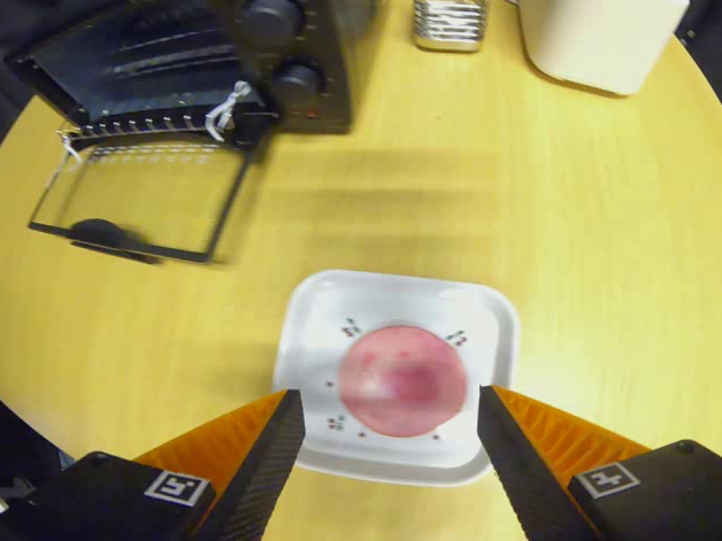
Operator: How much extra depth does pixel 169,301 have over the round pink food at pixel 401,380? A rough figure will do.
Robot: 0.05 m
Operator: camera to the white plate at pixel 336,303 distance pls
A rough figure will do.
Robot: 0.26 m
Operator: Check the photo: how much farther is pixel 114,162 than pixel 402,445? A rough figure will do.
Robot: 0.12 m
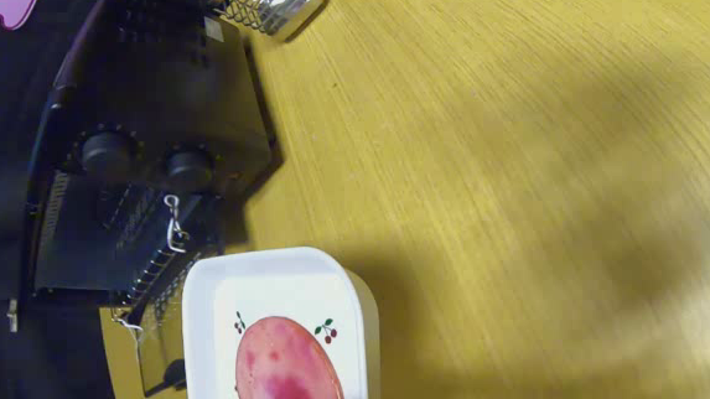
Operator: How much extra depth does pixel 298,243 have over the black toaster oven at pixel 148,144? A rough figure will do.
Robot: 0.07 m
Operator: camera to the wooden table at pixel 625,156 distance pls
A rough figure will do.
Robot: 0.16 m
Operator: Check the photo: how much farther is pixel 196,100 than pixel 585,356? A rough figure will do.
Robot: 0.13 m
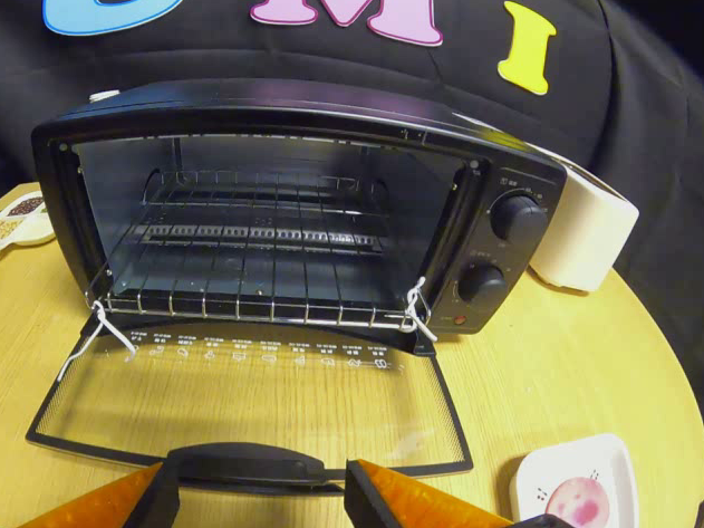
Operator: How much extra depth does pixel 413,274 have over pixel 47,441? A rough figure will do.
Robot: 0.13 m
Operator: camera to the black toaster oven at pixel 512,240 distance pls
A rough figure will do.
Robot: 0.24 m
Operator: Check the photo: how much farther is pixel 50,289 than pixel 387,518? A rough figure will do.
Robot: 0.19 m
